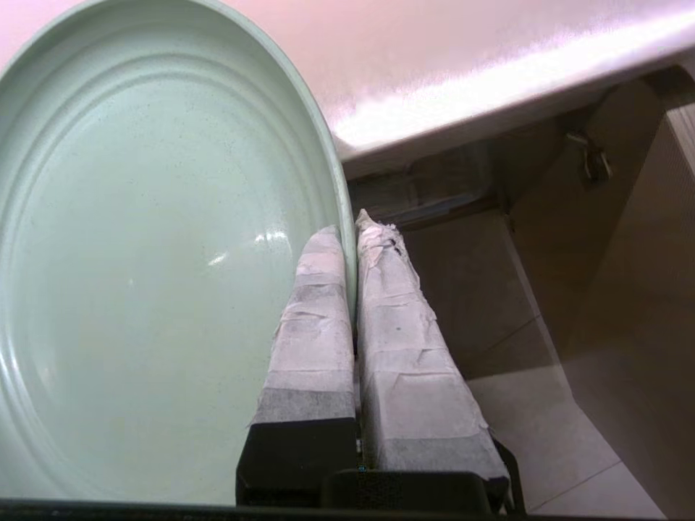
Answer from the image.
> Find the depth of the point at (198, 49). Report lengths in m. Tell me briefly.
Depth: 0.162 meters.
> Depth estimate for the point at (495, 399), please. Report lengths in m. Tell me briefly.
1.095 meters.
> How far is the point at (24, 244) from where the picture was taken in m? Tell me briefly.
Estimated at 0.191 meters.
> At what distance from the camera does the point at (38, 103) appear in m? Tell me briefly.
0.179 meters or so.
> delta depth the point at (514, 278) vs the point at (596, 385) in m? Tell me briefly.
0.412 meters farther.
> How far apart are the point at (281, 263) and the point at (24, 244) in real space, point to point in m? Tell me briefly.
Roughly 0.121 meters.
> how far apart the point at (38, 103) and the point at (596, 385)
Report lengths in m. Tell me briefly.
approx 0.716 meters
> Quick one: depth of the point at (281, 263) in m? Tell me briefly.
About 0.157 meters from the camera.
